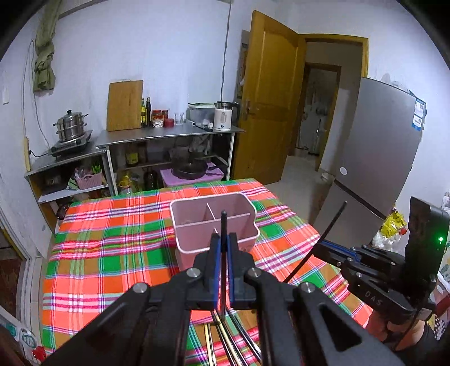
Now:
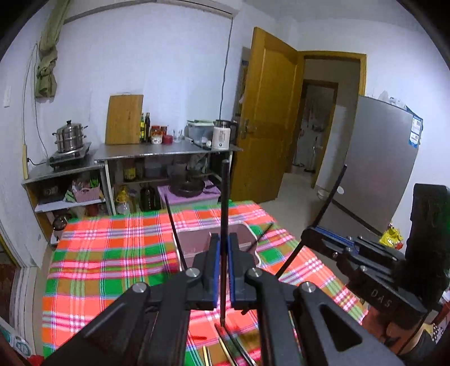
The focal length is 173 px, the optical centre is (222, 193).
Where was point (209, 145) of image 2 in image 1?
[210, 127]
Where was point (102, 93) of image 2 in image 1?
[102, 81]
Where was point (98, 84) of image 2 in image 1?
[96, 73]
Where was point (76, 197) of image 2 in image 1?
[79, 185]
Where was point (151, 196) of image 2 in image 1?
[154, 180]
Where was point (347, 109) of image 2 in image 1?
[350, 92]
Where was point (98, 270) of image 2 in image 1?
[97, 248]
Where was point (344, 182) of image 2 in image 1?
[348, 163]
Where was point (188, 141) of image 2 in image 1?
[190, 124]
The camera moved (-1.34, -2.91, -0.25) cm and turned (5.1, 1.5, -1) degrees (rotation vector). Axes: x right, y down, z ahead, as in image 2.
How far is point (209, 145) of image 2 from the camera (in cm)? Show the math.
Match in image 1: (210, 127)
Lens distortion: small
With the camera's turn undone = (210, 127) rotated by (-5.1, -1.5, 1) degrees = (207, 144)
Parallax in x = 207 - 209 = -2 px, too small to triangulate
Depth by eye: about 141.4 cm
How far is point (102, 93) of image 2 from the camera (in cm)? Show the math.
Match in image 1: (102, 81)
Lens distortion: too large to triangulate
Depth by eye: about 102.1 cm
